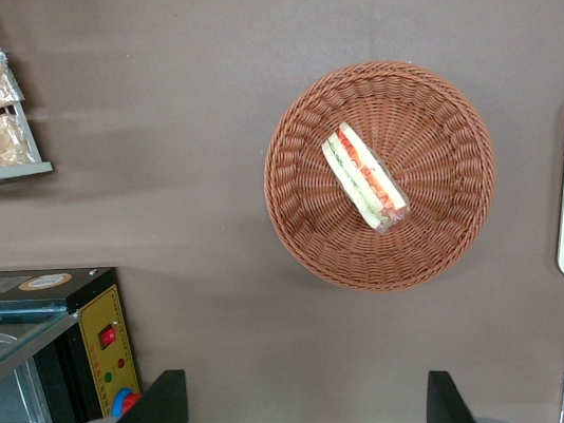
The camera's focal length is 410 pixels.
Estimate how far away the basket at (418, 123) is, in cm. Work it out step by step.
Actual span ≈ 29.0 cm
Edges: (379, 61), (379, 290)
Apparent span = 290 − 61 = 229 px
Distance from the camera = focal length × actual span / apparent span = 410 × 29.0 / 229 = 51.9 cm
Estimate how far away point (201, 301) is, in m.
0.631
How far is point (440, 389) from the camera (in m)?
0.129
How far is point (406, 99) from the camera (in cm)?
52.6
